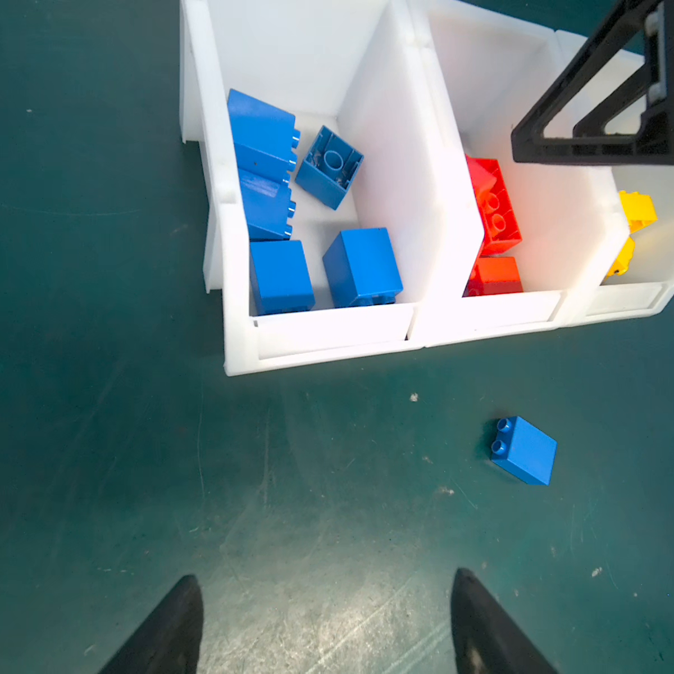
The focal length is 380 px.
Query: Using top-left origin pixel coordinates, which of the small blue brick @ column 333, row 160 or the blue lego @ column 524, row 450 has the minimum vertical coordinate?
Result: the small blue brick
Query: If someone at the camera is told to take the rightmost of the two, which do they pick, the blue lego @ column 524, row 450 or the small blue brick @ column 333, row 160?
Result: the blue lego
